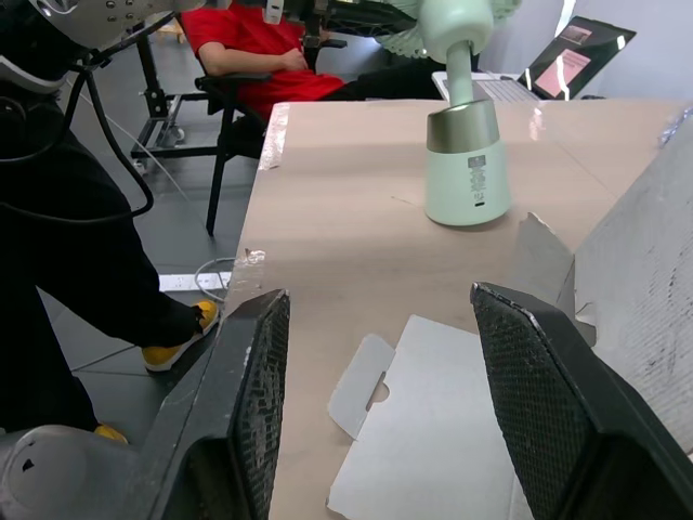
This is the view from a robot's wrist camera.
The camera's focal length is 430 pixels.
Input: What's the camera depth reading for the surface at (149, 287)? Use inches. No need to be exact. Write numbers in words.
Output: Thirty-five inches
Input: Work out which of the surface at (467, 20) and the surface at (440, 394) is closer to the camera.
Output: The surface at (440, 394)
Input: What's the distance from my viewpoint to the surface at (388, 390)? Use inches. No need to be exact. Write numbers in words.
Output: Ten inches
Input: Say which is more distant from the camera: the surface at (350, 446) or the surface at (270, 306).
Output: The surface at (350, 446)
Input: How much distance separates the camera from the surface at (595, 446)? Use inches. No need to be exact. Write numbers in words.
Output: Two inches
